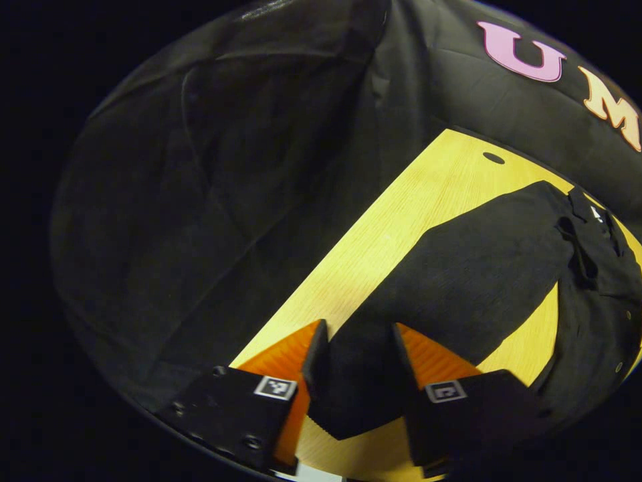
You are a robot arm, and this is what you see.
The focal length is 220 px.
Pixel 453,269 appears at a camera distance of 5.7 in.
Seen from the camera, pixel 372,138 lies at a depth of 26.7 in.
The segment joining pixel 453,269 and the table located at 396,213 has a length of 3.3 in.
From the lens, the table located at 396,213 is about 7.7 in away.
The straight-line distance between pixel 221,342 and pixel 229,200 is 11.2 in.
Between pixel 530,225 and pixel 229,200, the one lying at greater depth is pixel 229,200.
